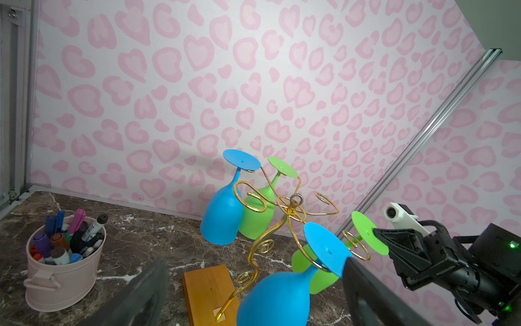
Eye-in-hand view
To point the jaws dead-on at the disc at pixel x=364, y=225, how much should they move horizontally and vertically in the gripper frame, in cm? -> 19.4 centimetres right, 15.0 centimetres down
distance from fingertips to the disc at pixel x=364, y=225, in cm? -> 30.2 centimetres
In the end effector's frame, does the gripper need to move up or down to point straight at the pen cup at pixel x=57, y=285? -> down
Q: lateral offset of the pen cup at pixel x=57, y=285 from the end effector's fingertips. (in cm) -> 30.6 centimetres left
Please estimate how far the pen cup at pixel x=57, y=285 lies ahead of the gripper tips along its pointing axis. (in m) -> 0.109 metres
